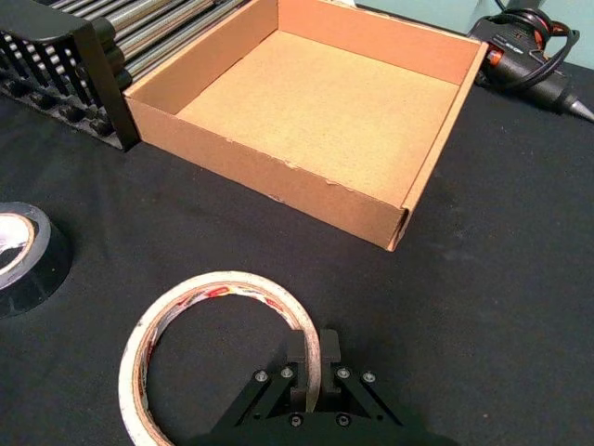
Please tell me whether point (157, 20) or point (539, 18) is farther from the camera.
point (539, 18)

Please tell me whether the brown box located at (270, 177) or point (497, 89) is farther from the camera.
point (497, 89)

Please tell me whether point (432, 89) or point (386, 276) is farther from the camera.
point (432, 89)

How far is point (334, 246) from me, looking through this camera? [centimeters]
21.8 cm

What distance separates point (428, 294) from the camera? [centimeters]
20.2 cm

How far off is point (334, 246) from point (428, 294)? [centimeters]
5.9 cm

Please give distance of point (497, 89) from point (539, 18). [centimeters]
5.7 cm

